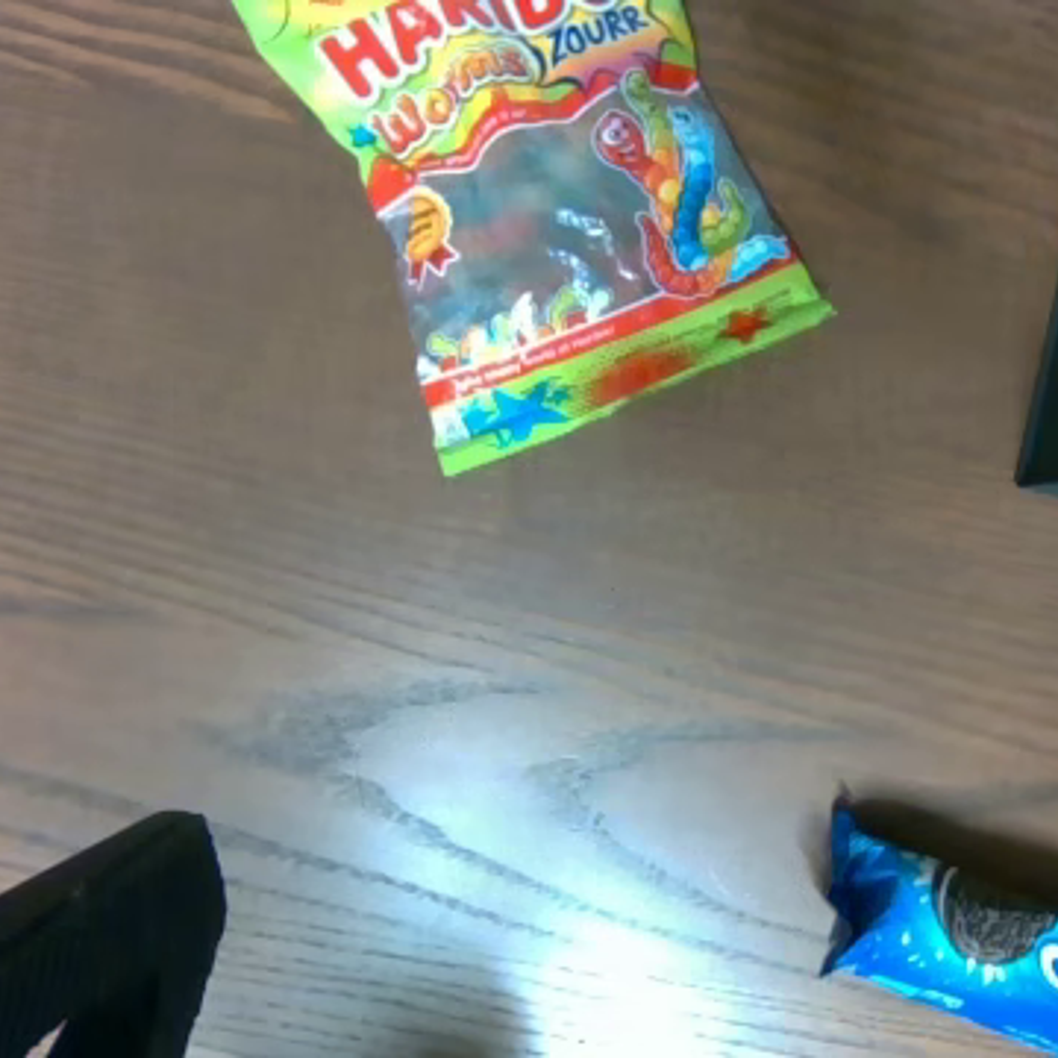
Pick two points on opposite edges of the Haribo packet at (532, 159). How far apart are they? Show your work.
True size ~ 11.6 cm
Endpoints: (383, 226), (697, 86)
Size in pixels = sqrt((697 - 383)**2 + (226 - 86)**2) = 344 px
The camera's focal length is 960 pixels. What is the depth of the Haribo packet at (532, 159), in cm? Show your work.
Depth = focal length * true size / size in pixels = 960 * 11.6 / 344 = 32.4 cm
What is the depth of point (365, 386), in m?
0.337
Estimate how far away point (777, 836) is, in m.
0.341
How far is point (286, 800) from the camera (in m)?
0.334
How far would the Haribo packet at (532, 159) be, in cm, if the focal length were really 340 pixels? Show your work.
Depth = focal length * true size / size in pixels = 340 * 11.6 / 344 = 11.5 cm
